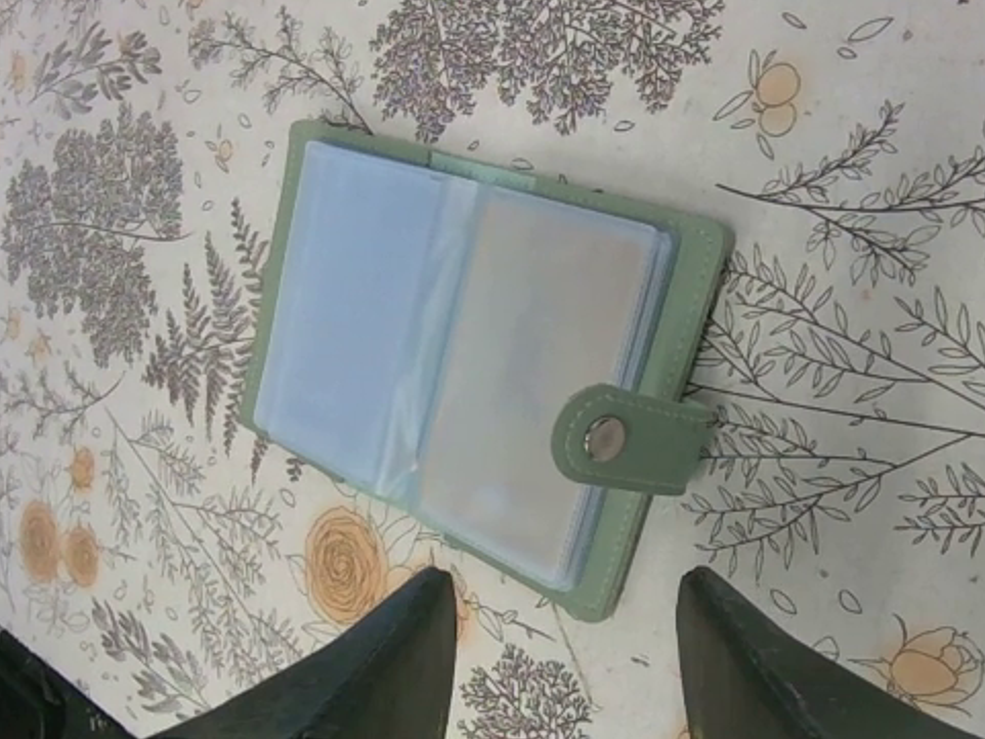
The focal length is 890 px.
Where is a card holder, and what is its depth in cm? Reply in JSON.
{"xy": [492, 293], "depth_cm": 23.4}
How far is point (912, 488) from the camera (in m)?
0.187
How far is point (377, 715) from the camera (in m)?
0.091
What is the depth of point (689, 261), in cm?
20.6
